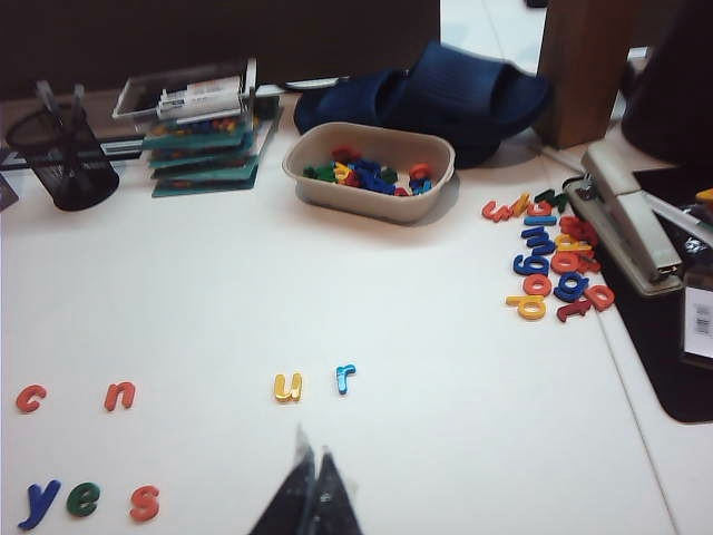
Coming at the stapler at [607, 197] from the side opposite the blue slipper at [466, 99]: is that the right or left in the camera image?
right
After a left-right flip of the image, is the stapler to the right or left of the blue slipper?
left
